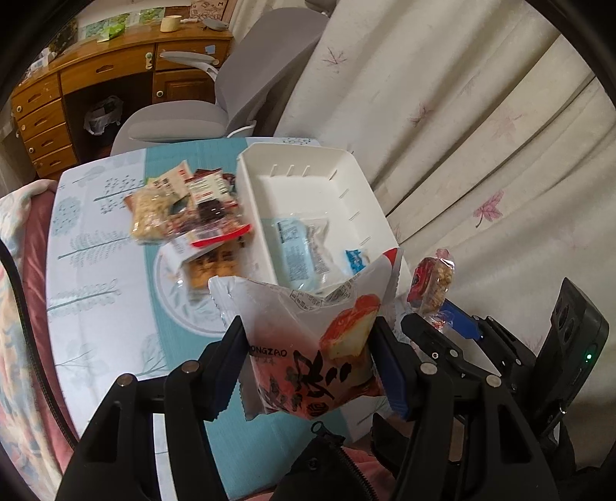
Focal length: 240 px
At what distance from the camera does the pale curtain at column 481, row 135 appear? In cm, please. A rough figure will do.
25 cm from the camera.
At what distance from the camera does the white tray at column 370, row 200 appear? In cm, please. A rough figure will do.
47 cm from the camera.
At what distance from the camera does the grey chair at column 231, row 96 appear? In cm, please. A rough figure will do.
63 cm from the camera.
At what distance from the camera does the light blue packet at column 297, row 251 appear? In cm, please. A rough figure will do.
39 cm from the camera.
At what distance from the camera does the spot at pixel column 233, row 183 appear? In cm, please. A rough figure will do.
43 cm from the camera.
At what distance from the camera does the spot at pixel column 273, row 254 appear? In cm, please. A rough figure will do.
39 cm from the camera.
